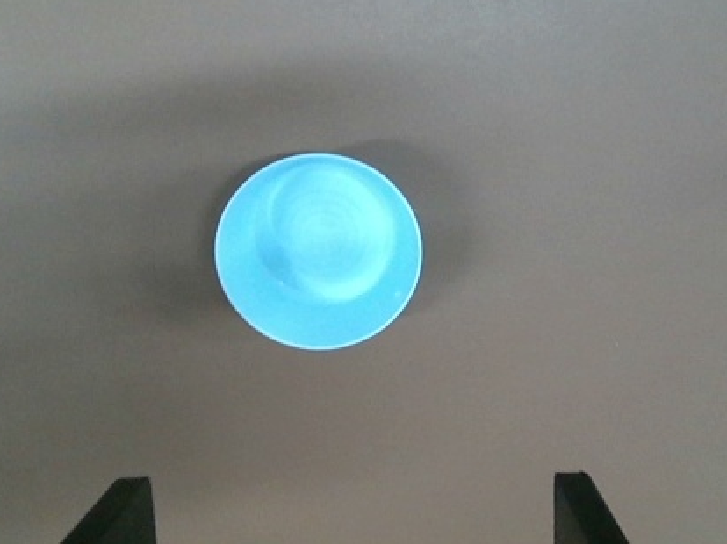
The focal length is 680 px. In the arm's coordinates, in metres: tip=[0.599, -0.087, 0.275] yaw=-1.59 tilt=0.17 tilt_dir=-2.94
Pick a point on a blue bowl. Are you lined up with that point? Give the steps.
Blue bowl: pixel (318, 237)
Going straight down, the gripper lands at: (360, 210)
Offset right in the picture ≈ -0.028 m
Offset up in the picture ≈ -0.018 m
Picture right, in the arm's axes = (cos(yaw), sin(yaw)) = (cos(-1.59), sin(-1.59)) = (-0.019, -1.000)
Picture up, in the arm's axes = (-sin(yaw), cos(yaw)) = (1.000, -0.019)
Move = offset right × picture right + offset up × picture up = -0.028 × (-0.019, -1.000) + (-0.018) × (1.000, -0.019) = (-0.017, 0.028) m
Target = tip + move = (0.599, -0.087) + (-0.017, 0.028) = (0.582, -0.059) m
Distance to move = √((-0.017)² + 0.028²) = 0.033 m
Lined up (within 0.02 m)? 0.033 ≥ 0.02, so no
